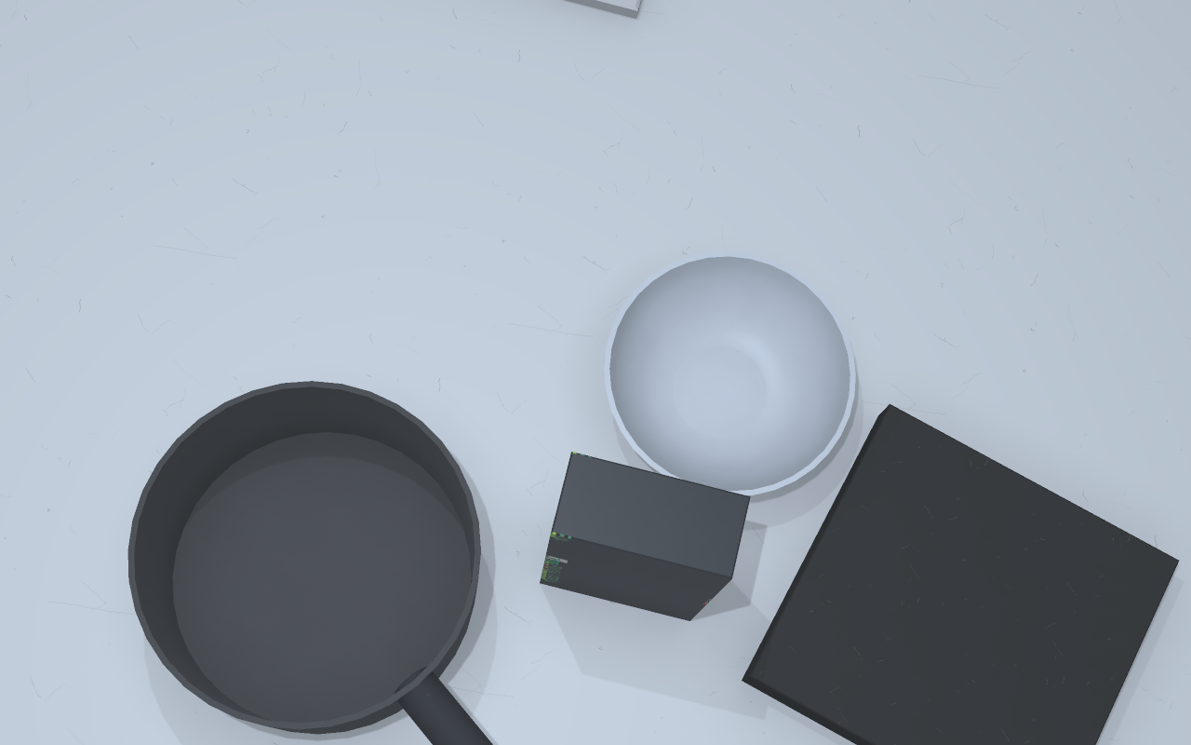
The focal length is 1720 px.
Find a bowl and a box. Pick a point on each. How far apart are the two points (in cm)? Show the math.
Bowl: pixel (729, 372), depth ≈ 96.5 cm
Box: pixel (958, 603), depth ≈ 91.3 cm
Difference in the image plane ≈ 17.0 cm
Depth difference = 96.5 - 91.3 = 5.2 cm
Straight-line distance = √(difference in the image plane² + depth difference²) = √(17.0² + 5.2²) = 17.8 cm
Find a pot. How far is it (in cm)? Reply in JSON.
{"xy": [310, 562], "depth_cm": 92.4}
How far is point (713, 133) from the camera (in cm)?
100.6
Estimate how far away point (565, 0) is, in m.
1.022
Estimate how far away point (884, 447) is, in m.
0.932
